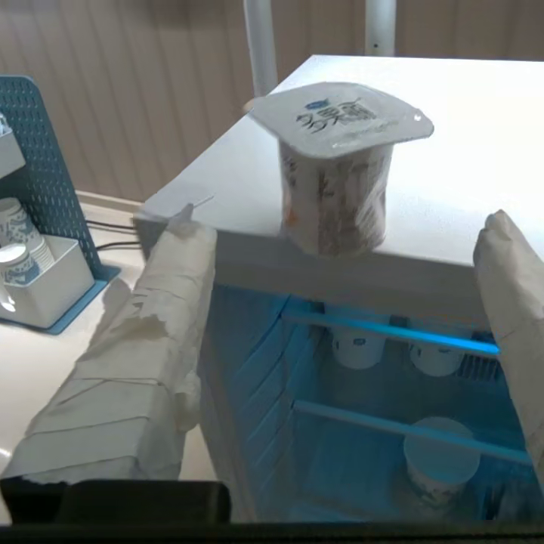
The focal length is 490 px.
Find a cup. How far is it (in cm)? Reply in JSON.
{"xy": [18, 265], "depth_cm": 83.7}
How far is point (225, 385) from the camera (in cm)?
35.6
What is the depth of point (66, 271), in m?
0.898
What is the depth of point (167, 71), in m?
0.932
